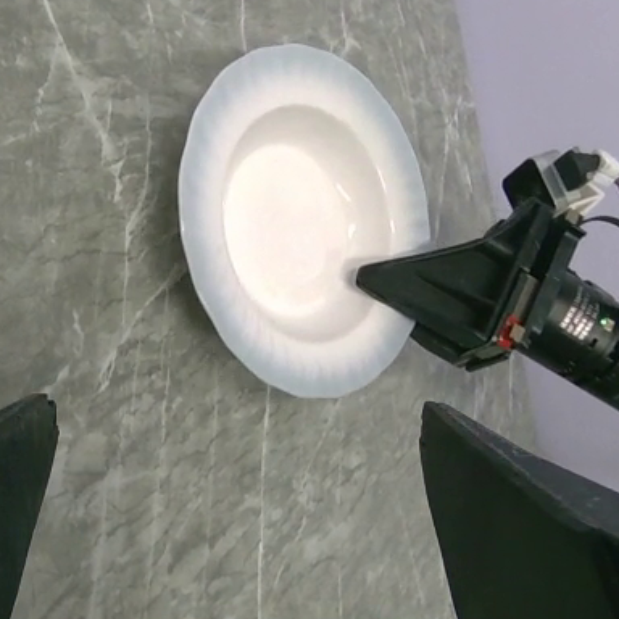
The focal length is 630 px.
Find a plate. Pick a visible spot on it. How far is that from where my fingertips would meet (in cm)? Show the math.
Where the fingertips would meet: pixel (237, 412), depth ≈ 14.9 cm
Plate: pixel (302, 189), depth ≈ 36.4 cm
Ahead = object depth − fingertip depth = 36.4 − 14.9 = 21.5 cm
Right of the fingertips ≈ 2.9 cm
Down from the fingertips ≈ -10.3 cm
Distance = √(ahead² + right² + down²) = √(21.5² + 2.9² + (-10.3)²) = 24.0 cm
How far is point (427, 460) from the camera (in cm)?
14.3
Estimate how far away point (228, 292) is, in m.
0.294
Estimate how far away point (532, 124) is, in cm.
68.6
